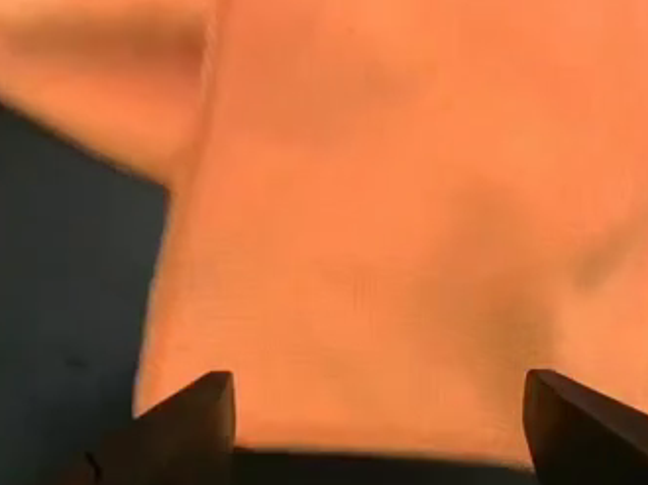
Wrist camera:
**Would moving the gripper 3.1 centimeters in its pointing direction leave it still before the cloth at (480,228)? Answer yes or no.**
Yes.

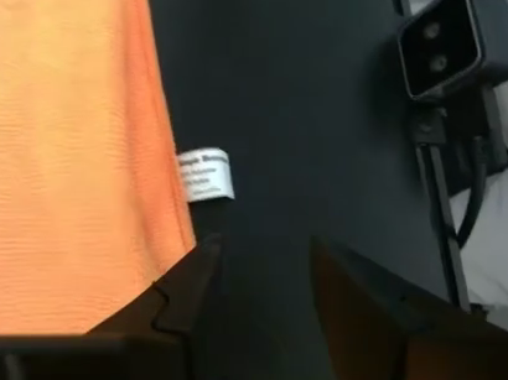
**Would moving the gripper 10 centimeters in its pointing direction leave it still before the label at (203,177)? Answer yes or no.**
No.

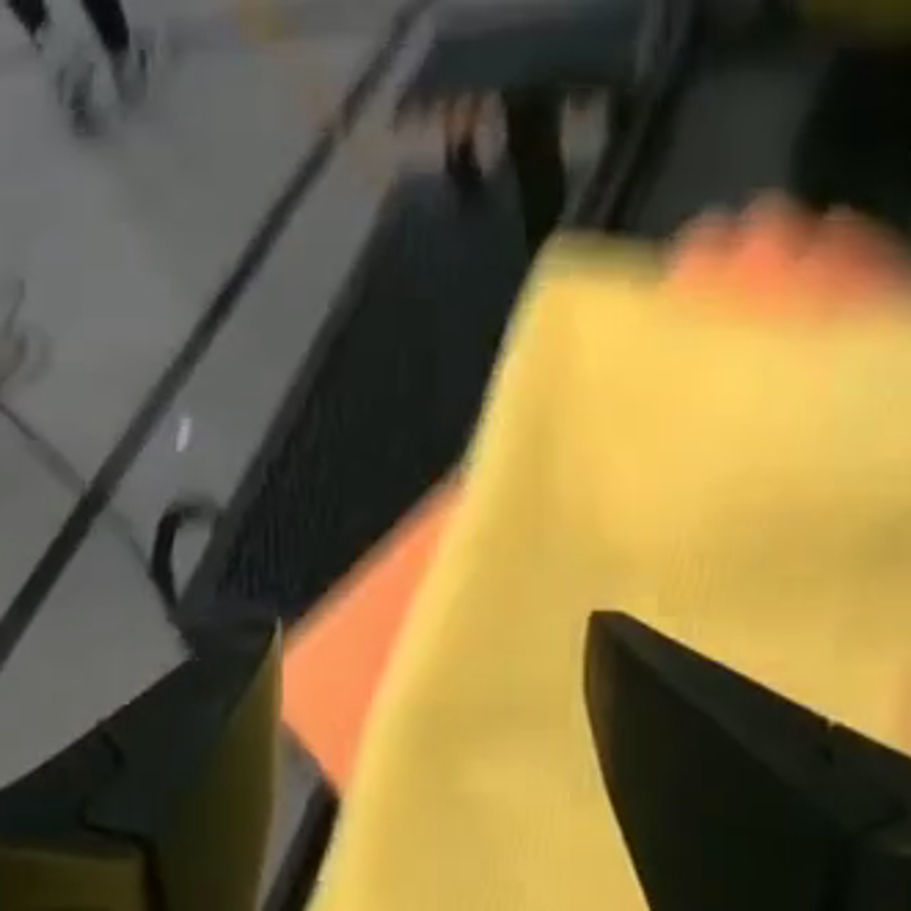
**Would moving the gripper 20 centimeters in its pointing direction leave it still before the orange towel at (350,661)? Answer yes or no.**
No.

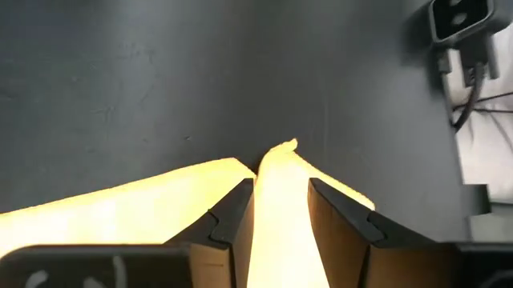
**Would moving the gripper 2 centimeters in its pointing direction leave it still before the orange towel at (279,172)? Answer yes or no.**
Yes.

